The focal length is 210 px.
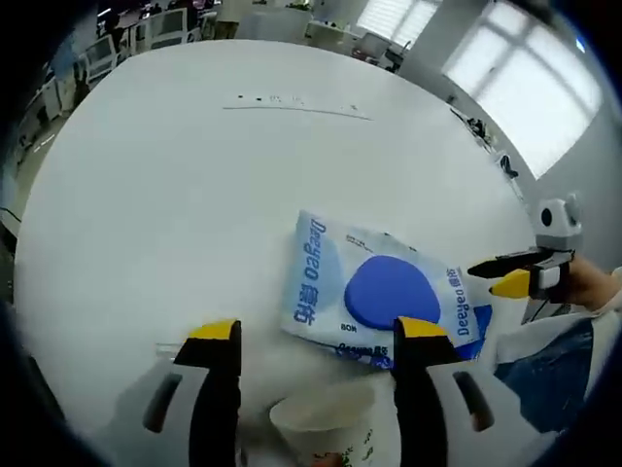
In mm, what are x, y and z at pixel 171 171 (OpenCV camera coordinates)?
(-162, -65, 178)

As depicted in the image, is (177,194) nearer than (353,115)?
Yes

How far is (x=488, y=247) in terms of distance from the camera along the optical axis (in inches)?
12.64

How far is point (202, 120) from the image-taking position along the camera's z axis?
22.6 centimetres

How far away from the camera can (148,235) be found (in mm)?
142

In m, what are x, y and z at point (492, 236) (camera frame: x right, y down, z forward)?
(0.412, 0.015, 0.351)

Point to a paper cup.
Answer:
[326, 428]

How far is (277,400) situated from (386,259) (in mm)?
161

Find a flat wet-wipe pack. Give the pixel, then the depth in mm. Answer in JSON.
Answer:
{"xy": [384, 292], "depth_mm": 165}

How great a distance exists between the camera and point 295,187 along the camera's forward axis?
0.220 m

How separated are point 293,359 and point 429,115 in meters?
0.809

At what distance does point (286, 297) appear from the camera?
0.419 feet

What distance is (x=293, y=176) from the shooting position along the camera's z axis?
0.744 feet

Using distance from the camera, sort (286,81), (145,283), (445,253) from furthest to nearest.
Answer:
(286,81)
(445,253)
(145,283)

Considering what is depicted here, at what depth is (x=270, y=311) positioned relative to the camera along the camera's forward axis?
155mm

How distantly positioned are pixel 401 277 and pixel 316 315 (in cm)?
9.6

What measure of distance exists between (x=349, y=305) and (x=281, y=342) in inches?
2.48

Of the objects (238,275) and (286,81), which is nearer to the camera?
(238,275)

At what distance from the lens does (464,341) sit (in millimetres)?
150
